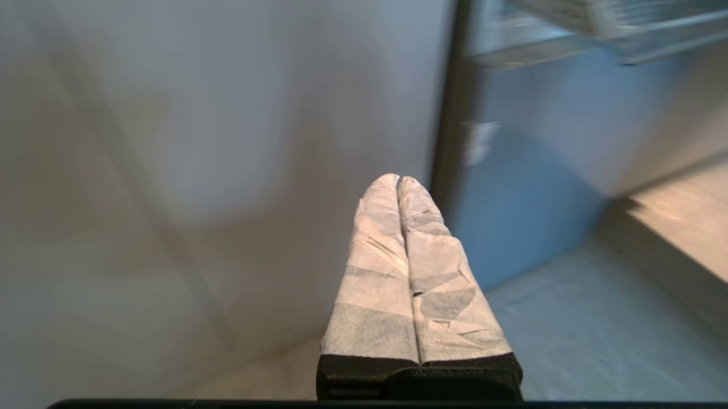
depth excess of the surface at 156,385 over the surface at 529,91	25.7 cm
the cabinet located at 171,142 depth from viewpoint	54.9 cm
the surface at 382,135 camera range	71.1 cm
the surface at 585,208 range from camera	111.4 cm
